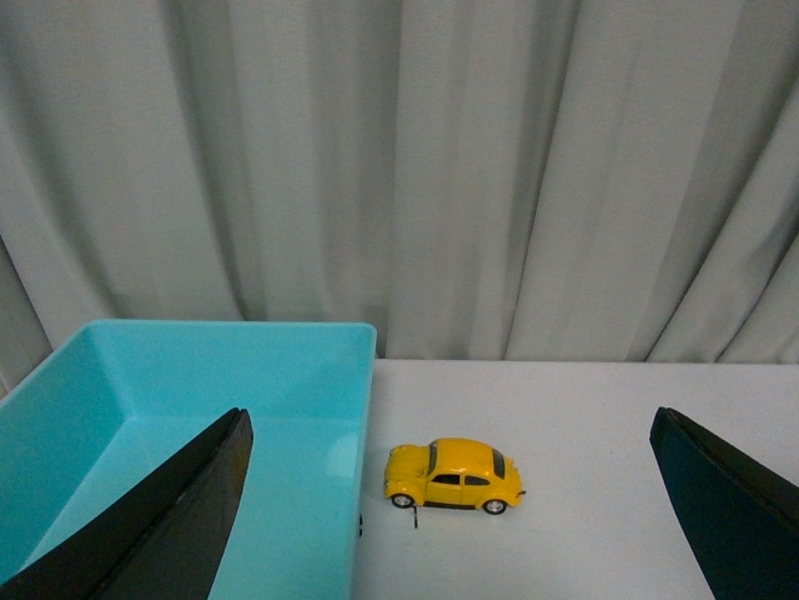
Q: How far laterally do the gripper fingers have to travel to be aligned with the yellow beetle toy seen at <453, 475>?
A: 31 mm right
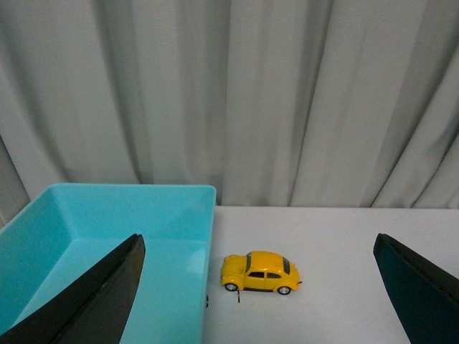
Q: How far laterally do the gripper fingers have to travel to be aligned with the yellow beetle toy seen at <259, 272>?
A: 30 mm right
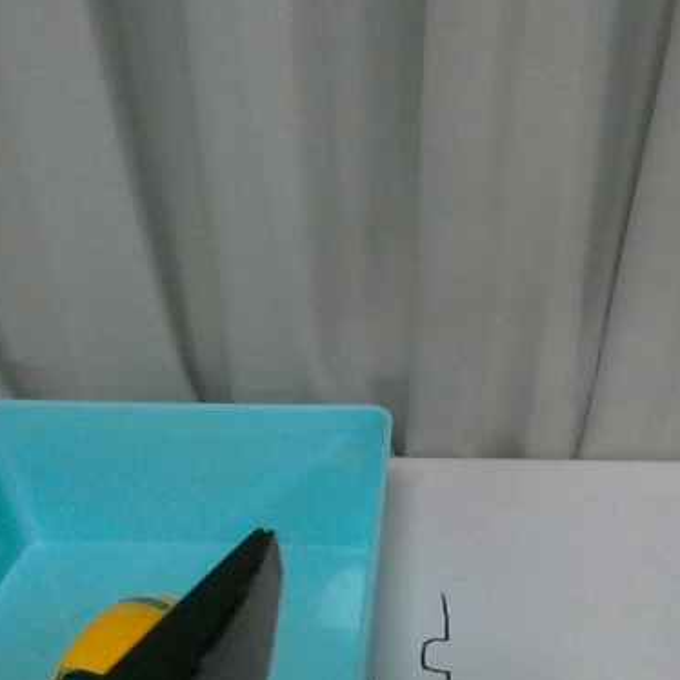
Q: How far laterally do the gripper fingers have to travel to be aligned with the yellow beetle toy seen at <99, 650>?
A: 161 mm left
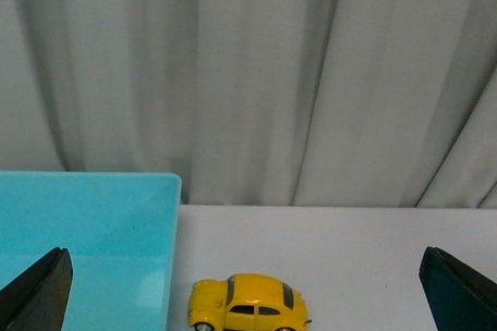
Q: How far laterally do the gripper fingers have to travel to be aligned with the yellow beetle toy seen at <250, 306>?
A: 33 mm right
